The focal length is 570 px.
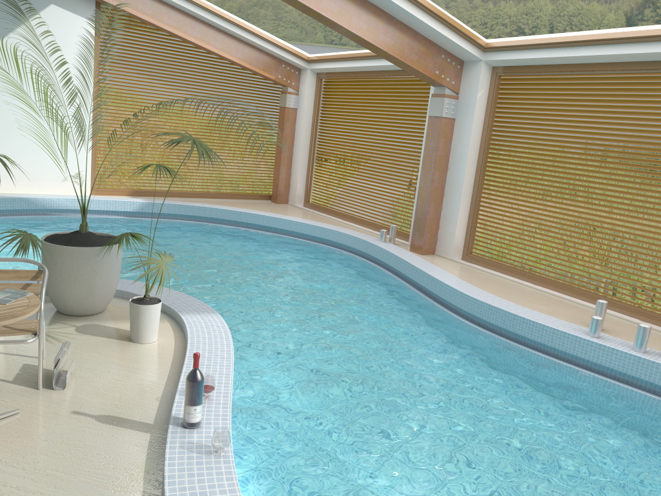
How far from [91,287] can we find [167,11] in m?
7.94

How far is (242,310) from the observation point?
6388 mm

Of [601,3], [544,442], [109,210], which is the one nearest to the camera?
[544,442]

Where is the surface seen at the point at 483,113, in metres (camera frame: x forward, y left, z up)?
(8.75, -2.34, 2.05)

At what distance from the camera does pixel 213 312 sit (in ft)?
17.1

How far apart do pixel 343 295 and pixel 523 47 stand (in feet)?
13.7

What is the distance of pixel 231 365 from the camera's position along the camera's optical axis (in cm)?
412

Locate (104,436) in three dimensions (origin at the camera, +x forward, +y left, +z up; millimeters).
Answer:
(3204, 1263, -1057)

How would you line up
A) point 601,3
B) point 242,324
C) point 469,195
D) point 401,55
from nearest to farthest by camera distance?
1. point 242,324
2. point 401,55
3. point 469,195
4. point 601,3

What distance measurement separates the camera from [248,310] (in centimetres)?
639

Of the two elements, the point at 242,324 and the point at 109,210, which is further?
the point at 109,210

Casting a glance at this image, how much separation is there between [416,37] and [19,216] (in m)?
7.30

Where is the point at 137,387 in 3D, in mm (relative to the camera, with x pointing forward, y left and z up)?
(3808, 1286, -930)

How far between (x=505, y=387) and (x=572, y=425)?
0.70 meters

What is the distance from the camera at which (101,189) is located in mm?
11558

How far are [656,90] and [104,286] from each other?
6.58 m

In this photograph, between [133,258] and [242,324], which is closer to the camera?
[242,324]

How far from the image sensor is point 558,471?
386cm

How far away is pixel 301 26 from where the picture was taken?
57.4 ft

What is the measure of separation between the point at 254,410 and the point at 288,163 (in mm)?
9533

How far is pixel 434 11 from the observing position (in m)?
7.64

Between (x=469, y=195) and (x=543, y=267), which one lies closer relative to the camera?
(x=469, y=195)

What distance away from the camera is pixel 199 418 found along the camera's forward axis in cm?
324
